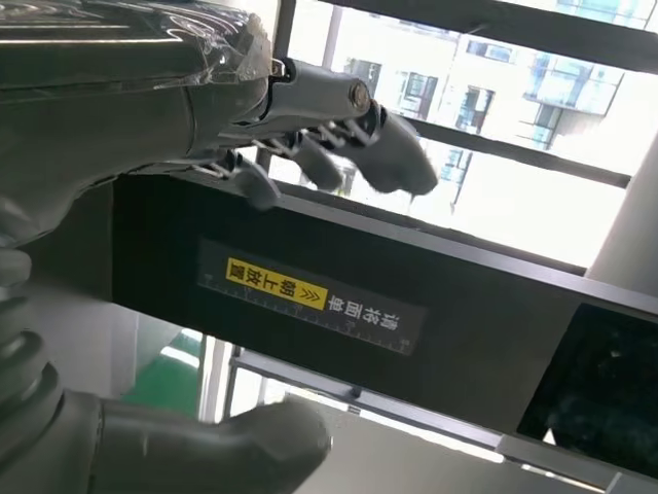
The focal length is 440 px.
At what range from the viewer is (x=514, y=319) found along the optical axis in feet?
1.064

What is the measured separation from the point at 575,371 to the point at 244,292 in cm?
26.3

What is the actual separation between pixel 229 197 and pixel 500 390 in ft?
0.854

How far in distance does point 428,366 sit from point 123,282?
27.5cm

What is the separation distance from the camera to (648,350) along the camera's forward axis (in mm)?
309

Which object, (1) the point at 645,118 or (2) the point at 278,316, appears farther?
(1) the point at 645,118

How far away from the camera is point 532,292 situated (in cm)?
31.5

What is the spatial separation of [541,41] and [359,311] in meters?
1.927

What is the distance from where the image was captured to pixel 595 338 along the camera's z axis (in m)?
0.315

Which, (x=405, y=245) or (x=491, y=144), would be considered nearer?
(x=405, y=245)

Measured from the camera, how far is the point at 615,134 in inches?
73.58

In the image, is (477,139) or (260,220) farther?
(477,139)

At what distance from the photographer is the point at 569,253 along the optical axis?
2.058 m

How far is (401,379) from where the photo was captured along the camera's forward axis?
362mm

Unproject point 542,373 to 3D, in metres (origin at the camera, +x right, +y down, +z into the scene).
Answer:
(0.160, 0.095, 0.333)

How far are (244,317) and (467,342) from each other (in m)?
0.183

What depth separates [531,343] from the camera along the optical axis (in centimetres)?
32.7

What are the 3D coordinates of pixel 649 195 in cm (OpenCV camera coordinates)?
(126.9, -20.6, 174.4)

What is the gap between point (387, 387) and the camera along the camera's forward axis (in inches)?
14.48

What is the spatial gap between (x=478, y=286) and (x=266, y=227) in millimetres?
166

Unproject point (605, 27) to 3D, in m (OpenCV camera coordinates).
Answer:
(1.098, -0.874, 1.745)
